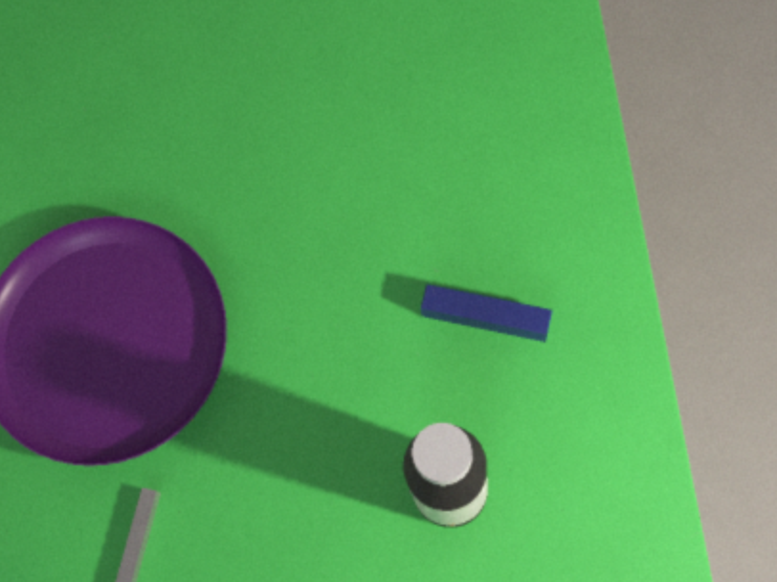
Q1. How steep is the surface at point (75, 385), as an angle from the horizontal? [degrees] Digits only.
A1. 0

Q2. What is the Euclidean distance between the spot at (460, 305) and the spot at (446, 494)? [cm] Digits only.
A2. 16.2

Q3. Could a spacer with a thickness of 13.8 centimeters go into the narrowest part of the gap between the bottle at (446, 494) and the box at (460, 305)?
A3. No

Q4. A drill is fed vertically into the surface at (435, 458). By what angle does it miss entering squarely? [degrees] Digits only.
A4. 0

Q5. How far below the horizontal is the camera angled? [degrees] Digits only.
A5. 72

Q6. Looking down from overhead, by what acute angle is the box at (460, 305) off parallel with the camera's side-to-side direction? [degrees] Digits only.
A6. 13

